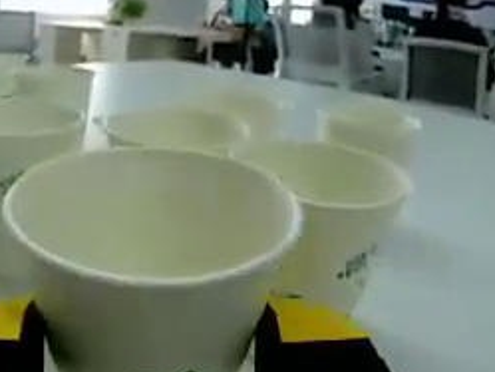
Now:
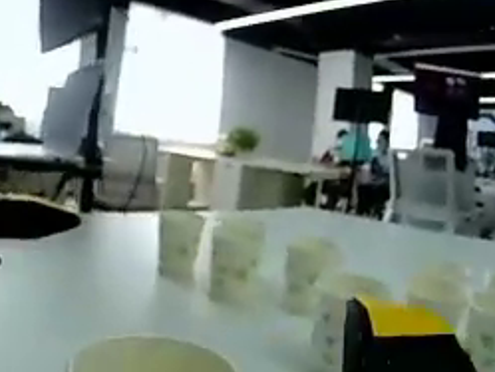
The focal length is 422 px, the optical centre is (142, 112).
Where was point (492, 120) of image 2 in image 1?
out of view
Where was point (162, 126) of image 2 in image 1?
[49, 1]
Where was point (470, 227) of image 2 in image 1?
[367, 88]
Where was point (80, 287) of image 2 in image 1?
out of view
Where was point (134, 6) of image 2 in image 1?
out of view
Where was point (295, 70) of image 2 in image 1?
out of view
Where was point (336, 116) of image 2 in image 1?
out of view
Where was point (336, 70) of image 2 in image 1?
out of view
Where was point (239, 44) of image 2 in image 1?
out of view
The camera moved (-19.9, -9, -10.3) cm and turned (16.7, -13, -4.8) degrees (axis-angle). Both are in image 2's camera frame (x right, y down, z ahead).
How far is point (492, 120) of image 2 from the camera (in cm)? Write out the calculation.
In image 1: out of view, so can't triangulate
Estimated depth ~ 510.6 cm
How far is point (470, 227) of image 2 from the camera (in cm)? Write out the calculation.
In image 1: (367, 88)
Lens distortion: too large to triangulate
Estimated depth ~ 169.9 cm
